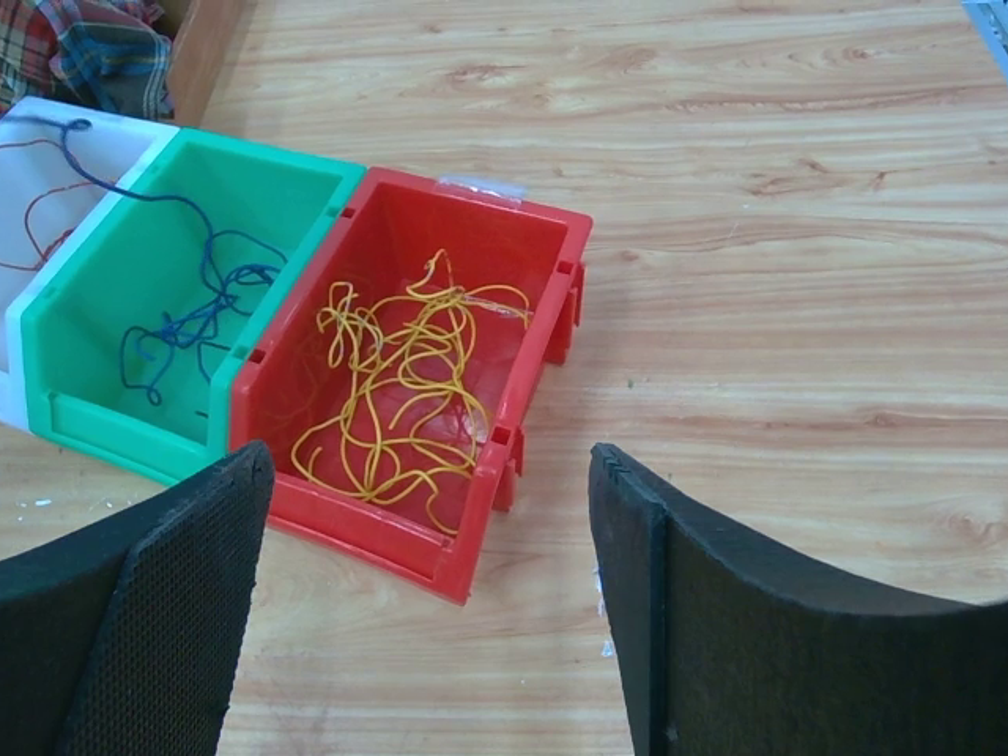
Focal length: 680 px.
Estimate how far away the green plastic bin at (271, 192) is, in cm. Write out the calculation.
Real span ≈ 18.3 cm
Edge pixels: (88, 453), (244, 140)
Span in the image = √((244 - 88)² + (453 - 140)²) = 350 px
Depth = focal length × real span / span in the image = 680 × 18.3 / 350 = 35.6 cm
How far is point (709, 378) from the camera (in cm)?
35.7
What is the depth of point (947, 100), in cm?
44.7
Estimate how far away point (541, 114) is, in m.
0.479
